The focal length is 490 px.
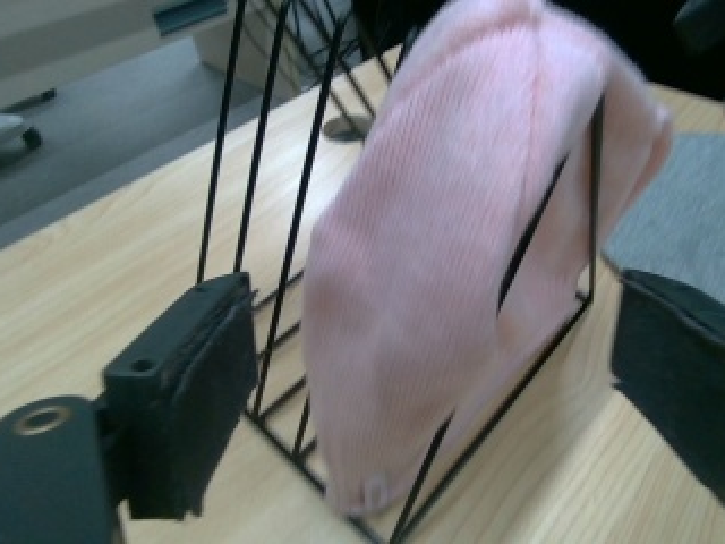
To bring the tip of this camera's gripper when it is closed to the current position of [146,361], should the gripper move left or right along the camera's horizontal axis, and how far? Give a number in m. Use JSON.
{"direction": "left", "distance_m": 0.045}

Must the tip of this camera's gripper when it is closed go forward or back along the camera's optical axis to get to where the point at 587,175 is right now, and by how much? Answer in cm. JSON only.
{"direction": "forward", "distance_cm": 6.4}

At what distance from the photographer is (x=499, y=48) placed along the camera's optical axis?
0.119 metres

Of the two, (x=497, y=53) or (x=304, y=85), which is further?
(x=304, y=85)

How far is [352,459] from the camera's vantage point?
0.181m

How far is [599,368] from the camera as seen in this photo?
10.60 inches

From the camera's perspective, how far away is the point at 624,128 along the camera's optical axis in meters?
0.161

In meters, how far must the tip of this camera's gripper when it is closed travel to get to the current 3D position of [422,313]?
0.012

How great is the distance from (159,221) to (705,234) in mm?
397

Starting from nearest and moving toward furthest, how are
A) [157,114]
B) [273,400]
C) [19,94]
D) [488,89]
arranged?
[488,89] → [273,400] → [19,94] → [157,114]

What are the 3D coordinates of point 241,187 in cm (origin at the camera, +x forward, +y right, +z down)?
(40.7, -9.9, -7.0)

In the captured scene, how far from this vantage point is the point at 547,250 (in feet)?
0.664

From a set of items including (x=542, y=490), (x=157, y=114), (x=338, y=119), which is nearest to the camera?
(x=542, y=490)

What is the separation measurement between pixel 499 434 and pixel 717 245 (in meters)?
0.208

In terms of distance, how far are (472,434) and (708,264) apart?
0.651ft

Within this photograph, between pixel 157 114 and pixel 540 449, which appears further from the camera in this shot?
pixel 157 114

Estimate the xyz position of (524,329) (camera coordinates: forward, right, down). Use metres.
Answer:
(0.235, 0.079, 0.028)

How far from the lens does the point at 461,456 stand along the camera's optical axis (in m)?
0.242

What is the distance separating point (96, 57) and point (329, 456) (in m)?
1.339

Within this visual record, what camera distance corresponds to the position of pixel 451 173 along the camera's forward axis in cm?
11.9

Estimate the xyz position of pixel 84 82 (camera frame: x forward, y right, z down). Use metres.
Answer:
(1.869, -1.034, -0.706)

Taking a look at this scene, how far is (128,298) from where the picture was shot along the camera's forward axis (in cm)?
33.3

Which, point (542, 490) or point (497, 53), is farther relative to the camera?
point (542, 490)

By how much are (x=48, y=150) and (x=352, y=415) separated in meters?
1.767

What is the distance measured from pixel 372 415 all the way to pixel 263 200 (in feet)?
0.883

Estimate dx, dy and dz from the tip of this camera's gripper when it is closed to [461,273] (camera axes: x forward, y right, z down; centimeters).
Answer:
(0.4, 0.9, -0.7)

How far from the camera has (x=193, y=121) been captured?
1.637 metres
